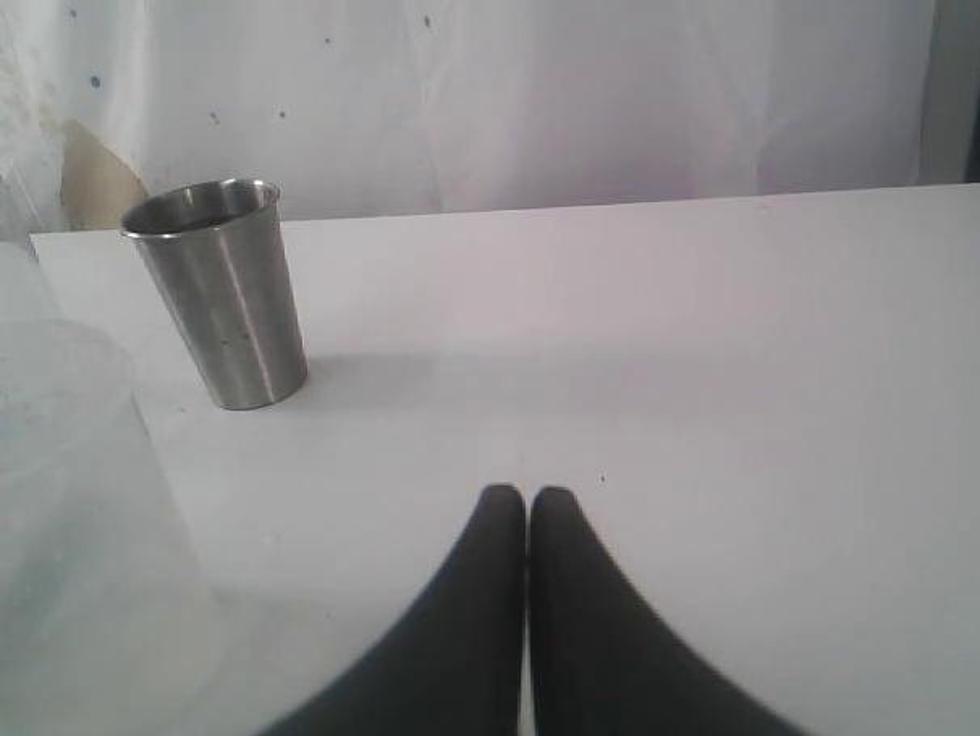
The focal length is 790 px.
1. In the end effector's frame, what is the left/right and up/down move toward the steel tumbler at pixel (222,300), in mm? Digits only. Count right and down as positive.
[-145, 39]
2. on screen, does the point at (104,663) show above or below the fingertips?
below
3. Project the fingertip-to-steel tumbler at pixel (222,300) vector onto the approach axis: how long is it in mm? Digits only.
284
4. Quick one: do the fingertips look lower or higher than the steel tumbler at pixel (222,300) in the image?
lower
